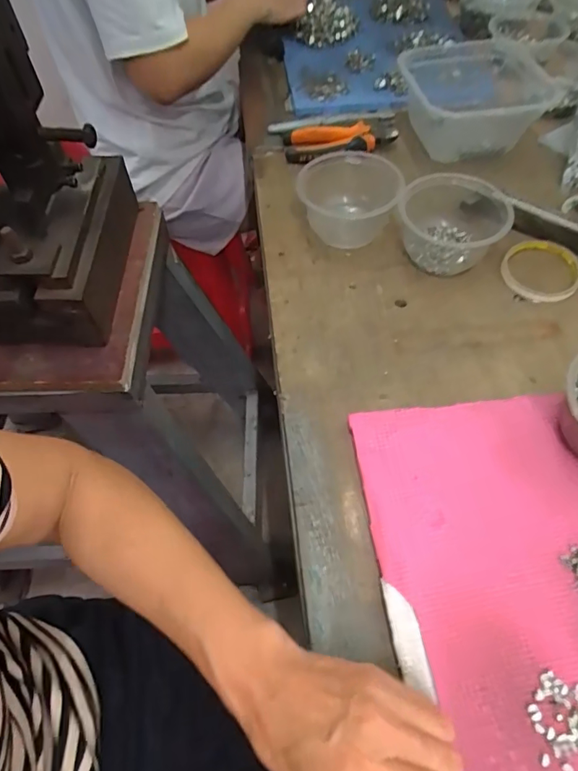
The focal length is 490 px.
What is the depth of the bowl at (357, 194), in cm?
56.2
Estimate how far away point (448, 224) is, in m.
0.504
